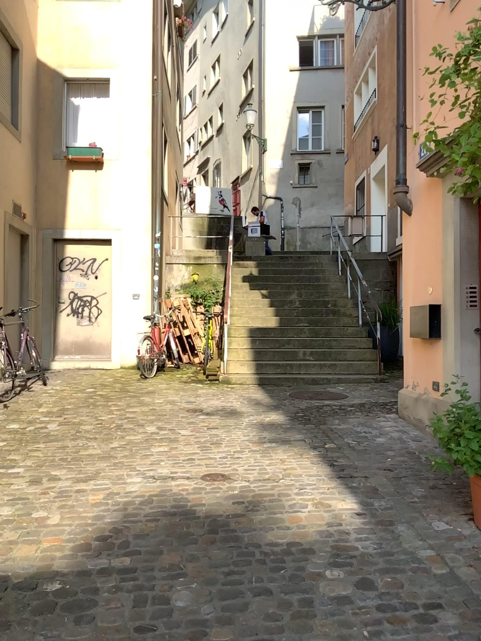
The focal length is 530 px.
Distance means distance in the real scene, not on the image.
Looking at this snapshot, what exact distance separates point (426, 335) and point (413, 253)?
0.77 meters

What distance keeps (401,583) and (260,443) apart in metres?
2.13

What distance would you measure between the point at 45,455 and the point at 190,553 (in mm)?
1970

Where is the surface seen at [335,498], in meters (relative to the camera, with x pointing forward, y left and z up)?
(3.19, -0.56, -1.07)

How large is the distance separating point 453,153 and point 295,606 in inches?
91.3

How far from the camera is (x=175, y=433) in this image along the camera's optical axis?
15.3ft

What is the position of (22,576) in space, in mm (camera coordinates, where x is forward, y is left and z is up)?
(2412, 989, -1162)

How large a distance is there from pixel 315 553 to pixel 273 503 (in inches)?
24.7

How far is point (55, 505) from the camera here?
124 inches

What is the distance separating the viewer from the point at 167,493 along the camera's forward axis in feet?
10.9

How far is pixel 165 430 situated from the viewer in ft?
15.6

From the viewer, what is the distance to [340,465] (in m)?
3.76

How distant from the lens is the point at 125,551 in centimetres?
260

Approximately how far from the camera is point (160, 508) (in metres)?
3.10

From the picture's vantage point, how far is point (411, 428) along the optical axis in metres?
4.66

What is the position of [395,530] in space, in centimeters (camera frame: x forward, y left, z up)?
(276, -80, -110)

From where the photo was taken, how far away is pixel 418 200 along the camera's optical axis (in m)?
4.68
